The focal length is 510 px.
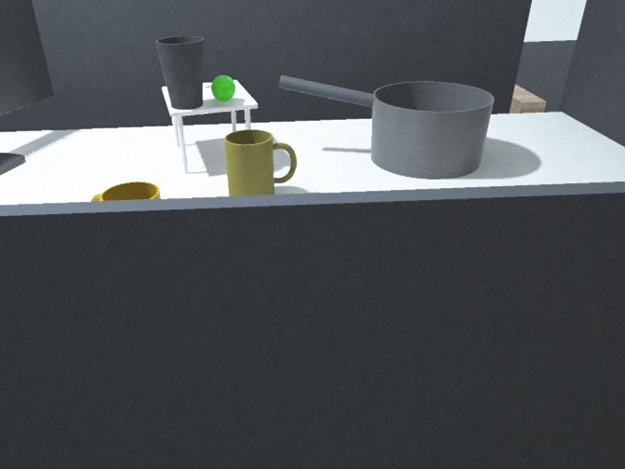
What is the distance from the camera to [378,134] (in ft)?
2.941

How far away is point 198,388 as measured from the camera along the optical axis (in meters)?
0.476

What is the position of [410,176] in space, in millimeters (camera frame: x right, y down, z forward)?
(164, -98, 879)

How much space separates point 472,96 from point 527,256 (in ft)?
1.943

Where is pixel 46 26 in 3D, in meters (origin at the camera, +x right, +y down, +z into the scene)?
(-0.678, -0.530, 1.253)

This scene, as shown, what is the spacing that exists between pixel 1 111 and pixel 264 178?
1.943ft

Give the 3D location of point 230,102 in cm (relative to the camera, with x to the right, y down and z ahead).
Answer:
(-14.1, -22.5, 86.6)

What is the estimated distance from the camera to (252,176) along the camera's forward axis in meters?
0.761

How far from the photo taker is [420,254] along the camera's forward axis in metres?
0.422

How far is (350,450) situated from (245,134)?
48.6cm

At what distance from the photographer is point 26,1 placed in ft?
3.231

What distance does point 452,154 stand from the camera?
85.2cm

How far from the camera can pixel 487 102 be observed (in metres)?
0.908

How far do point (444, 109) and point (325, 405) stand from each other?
683 millimetres

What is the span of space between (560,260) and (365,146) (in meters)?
0.613

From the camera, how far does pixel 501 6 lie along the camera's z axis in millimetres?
1346

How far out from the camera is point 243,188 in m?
0.771

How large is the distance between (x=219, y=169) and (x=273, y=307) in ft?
1.717
